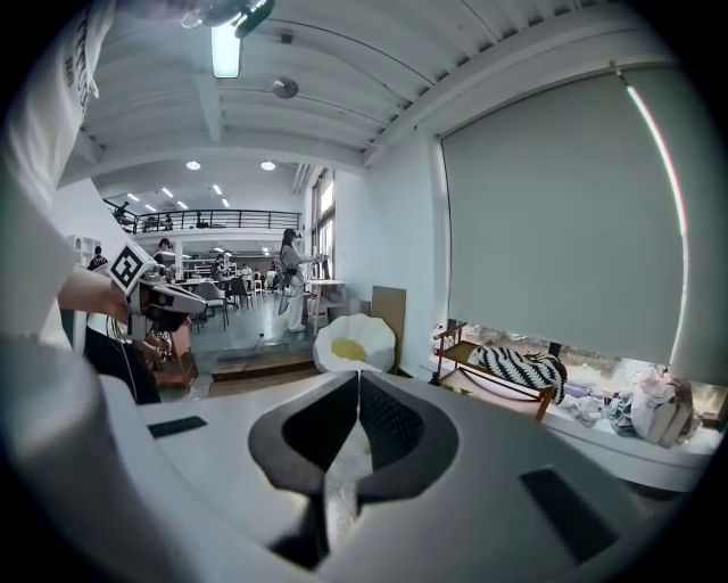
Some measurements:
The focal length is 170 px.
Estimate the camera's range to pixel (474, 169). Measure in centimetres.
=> About 112.6 cm.
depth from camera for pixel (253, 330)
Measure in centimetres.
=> Looks like 232.5 cm.
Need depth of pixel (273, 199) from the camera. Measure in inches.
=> Depth: 207.9 in.
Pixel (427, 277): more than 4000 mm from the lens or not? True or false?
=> false
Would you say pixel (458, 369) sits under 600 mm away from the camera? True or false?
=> false
